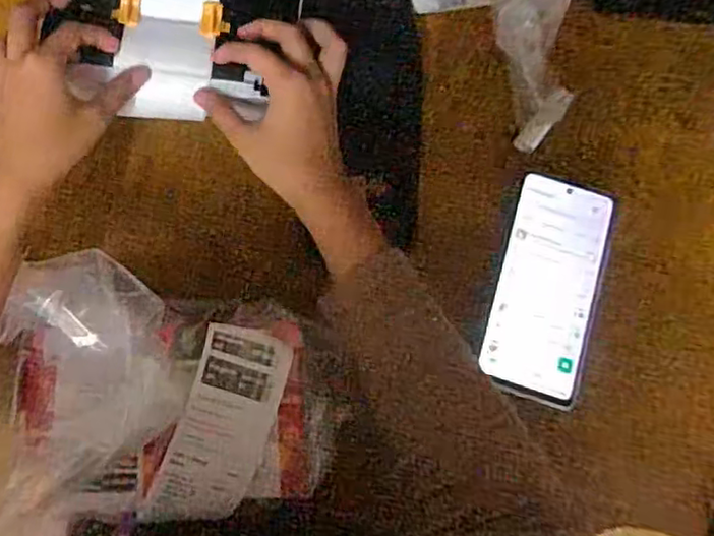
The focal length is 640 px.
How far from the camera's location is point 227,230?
0.41 metres

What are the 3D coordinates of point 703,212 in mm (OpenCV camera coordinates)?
(263, -50, 576)

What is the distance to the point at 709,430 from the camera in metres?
0.54

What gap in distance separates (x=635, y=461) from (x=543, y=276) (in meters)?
0.14

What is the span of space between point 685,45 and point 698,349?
0.783 ft

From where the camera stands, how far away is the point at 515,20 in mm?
452

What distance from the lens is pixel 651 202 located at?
56.9 centimetres

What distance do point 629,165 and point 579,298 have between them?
0.13 metres

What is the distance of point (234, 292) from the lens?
0.41 meters

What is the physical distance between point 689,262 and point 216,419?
39.3 centimetres

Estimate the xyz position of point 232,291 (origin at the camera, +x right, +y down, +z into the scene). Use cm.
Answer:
(-8.4, 1.4, 40.6)

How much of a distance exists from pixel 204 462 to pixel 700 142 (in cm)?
46.4

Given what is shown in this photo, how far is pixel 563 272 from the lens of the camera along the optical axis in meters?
0.53

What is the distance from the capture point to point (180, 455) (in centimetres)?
37.9

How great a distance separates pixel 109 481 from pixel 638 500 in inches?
14.91

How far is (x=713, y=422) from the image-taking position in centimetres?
54.5

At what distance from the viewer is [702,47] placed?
56.4 centimetres

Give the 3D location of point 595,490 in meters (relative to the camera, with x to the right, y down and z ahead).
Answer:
(0.159, 0.155, 0.526)
